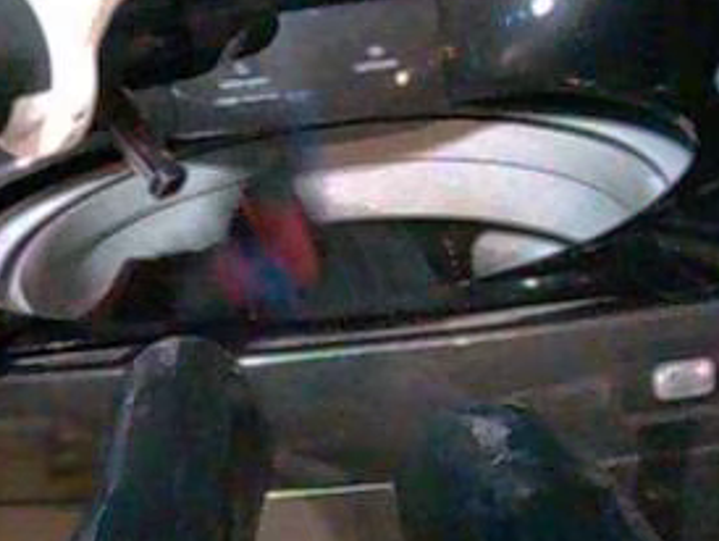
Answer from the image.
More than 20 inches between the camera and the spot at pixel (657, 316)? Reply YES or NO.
NO
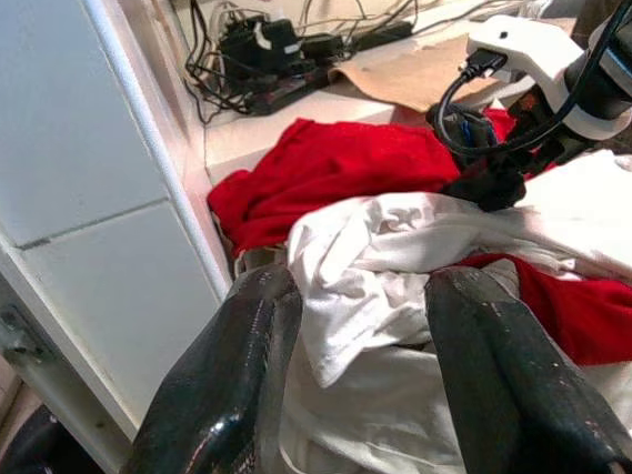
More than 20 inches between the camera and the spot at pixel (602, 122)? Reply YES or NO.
NO
